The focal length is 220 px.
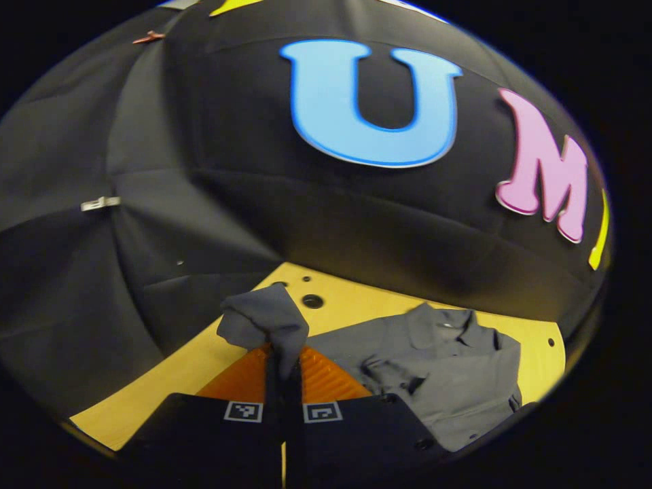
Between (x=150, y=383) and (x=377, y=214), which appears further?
(x=377, y=214)

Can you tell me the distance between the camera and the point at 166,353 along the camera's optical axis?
498mm

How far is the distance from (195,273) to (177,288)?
8.2 centimetres

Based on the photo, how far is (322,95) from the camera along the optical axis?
29.2 cm

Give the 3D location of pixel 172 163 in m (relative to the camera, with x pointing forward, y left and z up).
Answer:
(0.413, 0.374, 0.242)

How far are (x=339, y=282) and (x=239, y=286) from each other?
30.2cm

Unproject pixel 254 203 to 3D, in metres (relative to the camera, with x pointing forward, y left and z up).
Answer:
(0.477, 0.164, 0.110)

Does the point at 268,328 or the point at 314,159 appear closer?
the point at 268,328

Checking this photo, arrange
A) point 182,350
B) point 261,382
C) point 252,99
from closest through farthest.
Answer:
point 261,382, point 182,350, point 252,99

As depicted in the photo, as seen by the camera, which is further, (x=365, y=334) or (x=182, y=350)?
(x=365, y=334)

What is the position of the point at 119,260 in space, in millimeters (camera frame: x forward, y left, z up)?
(377, 533, -46)

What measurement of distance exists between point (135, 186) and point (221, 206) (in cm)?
24.7

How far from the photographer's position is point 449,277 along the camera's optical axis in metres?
0.450

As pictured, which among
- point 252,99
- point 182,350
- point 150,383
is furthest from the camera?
point 252,99

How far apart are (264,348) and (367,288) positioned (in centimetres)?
47.7

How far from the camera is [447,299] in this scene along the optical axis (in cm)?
49.6

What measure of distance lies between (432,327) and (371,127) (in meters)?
0.468

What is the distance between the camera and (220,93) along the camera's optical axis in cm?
32.1

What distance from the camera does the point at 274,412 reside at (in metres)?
0.057

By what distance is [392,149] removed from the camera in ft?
1.048

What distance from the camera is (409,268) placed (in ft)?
1.557

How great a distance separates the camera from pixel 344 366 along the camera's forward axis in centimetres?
30.3

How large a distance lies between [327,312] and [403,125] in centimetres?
44.7
